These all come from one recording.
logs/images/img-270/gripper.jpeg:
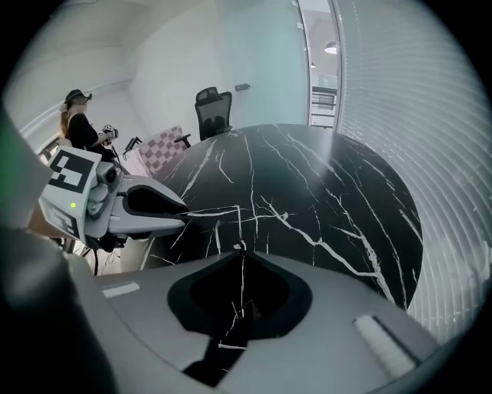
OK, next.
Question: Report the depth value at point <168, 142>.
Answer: 1164 millimetres.

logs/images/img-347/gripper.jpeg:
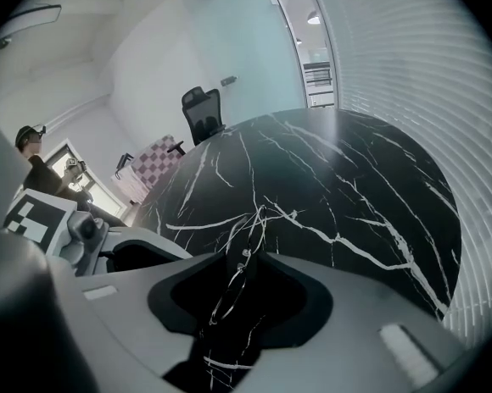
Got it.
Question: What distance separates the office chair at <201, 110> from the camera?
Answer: 1265 millimetres.

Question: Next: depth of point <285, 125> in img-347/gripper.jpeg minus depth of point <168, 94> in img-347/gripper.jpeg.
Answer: -952 millimetres.

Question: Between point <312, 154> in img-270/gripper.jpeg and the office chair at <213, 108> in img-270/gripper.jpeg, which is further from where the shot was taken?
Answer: The office chair at <213, 108> in img-270/gripper.jpeg.

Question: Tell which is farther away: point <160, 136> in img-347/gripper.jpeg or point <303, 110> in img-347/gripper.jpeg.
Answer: Point <160, 136> in img-347/gripper.jpeg.

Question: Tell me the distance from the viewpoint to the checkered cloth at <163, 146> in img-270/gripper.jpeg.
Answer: 1109 millimetres.

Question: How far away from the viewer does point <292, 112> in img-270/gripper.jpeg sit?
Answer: 1335 millimetres.

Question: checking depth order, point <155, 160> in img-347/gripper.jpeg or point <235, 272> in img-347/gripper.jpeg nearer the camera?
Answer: Point <235, 272> in img-347/gripper.jpeg.

